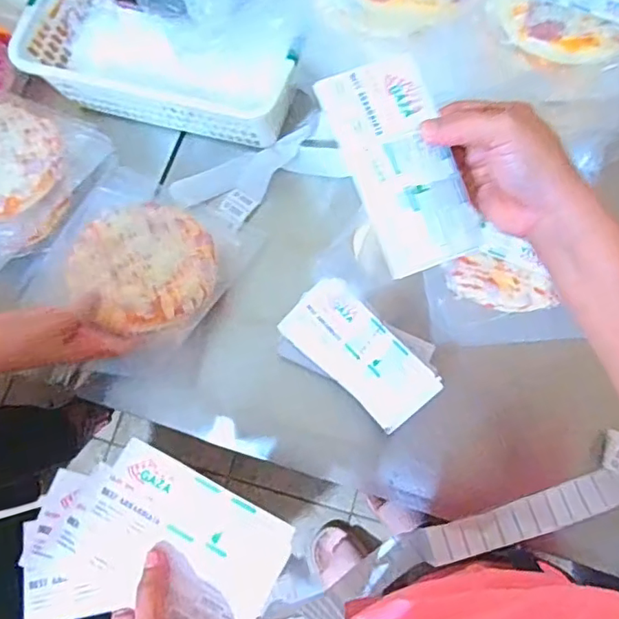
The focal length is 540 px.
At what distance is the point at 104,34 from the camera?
0.663 meters

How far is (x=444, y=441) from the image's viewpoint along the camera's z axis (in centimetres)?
56.0

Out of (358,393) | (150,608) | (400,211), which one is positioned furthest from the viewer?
(358,393)

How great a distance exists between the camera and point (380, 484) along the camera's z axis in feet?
1.822

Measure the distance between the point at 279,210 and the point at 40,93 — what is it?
0.354m

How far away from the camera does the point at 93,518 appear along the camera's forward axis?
1.345 ft

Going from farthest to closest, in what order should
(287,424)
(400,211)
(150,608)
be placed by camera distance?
(287,424) > (150,608) > (400,211)

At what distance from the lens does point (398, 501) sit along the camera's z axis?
549 mm

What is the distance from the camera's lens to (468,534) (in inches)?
21.02

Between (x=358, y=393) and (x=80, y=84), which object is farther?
(x=80, y=84)

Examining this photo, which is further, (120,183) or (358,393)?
(120,183)

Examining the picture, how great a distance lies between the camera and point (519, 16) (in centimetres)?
48.1

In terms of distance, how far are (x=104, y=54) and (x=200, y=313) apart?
0.353m

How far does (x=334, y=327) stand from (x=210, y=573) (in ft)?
0.798

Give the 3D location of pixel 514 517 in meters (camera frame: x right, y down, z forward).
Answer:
(0.205, 0.207, 0.527)

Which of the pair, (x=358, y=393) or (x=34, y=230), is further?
(x=34, y=230)

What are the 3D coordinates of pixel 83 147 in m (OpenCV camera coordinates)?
(-0.253, -0.184, 0.621)

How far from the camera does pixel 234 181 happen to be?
64.0cm

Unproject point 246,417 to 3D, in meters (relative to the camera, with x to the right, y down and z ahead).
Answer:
(-0.067, 0.117, 0.598)

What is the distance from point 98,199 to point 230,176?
0.152m

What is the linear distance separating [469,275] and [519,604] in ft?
1.173

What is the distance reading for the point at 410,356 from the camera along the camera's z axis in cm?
53.2

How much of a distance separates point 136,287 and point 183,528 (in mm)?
258
